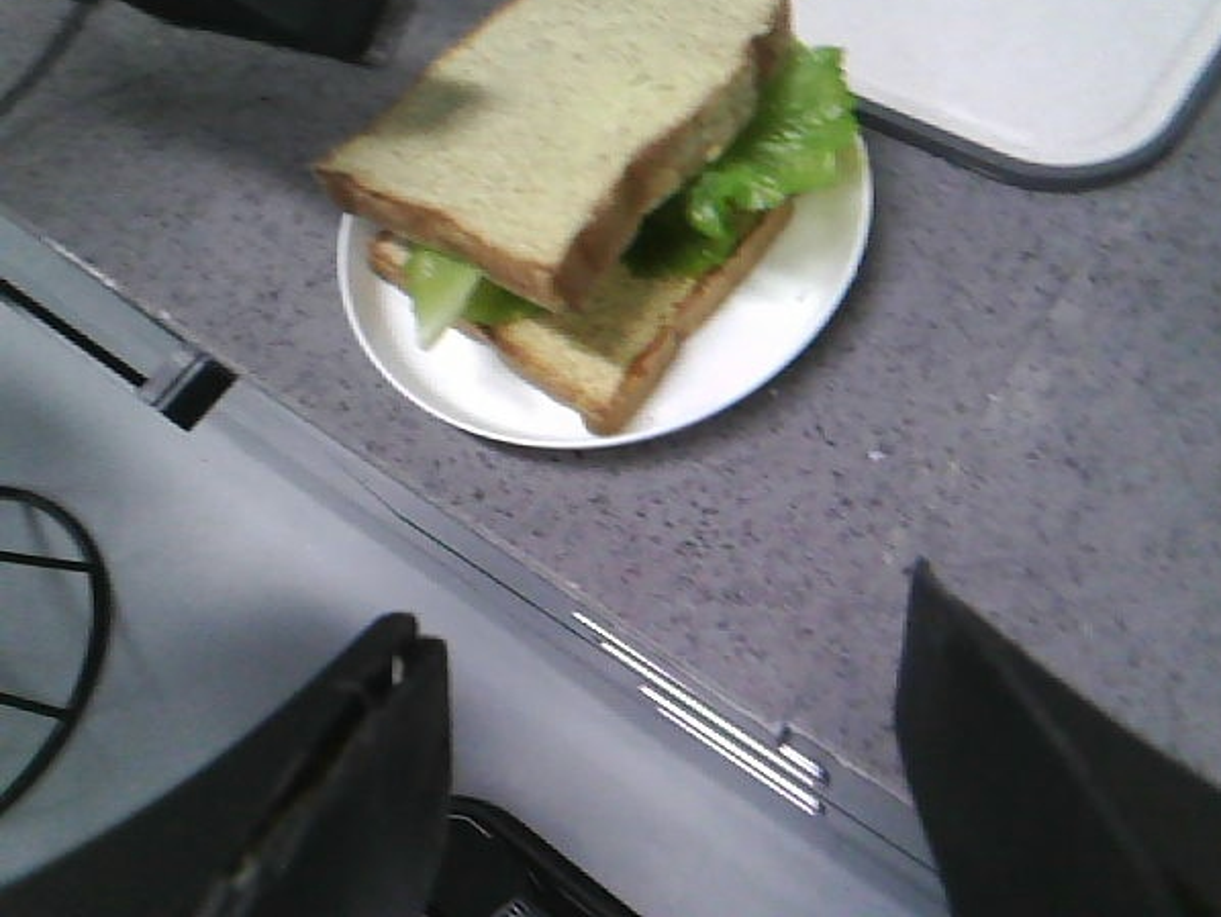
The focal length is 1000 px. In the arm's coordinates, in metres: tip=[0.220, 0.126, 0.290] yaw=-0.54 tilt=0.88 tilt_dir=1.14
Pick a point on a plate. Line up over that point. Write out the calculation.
Plate: at (772, 315)
Spot straight below the gripper: (766, 845)
Error right in the image ≈ 0.015 m
Error up in the image ≈ 0.158 m
Image right, in the arm's axes = (cos(yaw), sin(yaw)) = (cos(-0.54), sin(-0.54)) = (0.858, -0.514)
Image up, in the arm's axes = (-sin(yaw), cos(yaw)) = (0.514, 0.858)
Move = error right × image right + error up × image up = 0.015 × (0.858, -0.514) + 0.158 × (0.514, 0.858) = (0.094, 0.128) m
Goal = tip + move = (0.220, 0.126) + (0.094, 0.128) = (0.314, 0.254) m
Distance to move = √(0.094² + 0.128²) = 0.159 m
Lined up to begin with (within 0.02 m)? 0.159 ≥ 0.02, so no
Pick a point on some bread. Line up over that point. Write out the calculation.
Bread: at (523, 160)
Spot straight below the gripper: (766, 845)
Error right in the image ≈ -0.054 m
Error up in the image ≈ 0.179 m
Image right, in the arm's axes = (cos(yaw), sin(yaw)) = (cos(-0.54), sin(-0.54)) = (0.858, -0.514)
Image up, in the arm's axes = (-sin(yaw), cos(yaw)) = (0.514, 0.858)
Move = error right × image right + error up × image up = -0.054 × (0.858, -0.514) + 0.179 × (0.514, 0.858) = (0.046, 0.181) m
Goal = tip + move = (0.220, 0.126) + (0.046, 0.181) = (0.266, 0.307) m
Distance to move = √(0.046² + 0.181²) = 0.187 m
Lined up to begin with (within 0.02 m)? 0.187 ≥ 0.02, so no
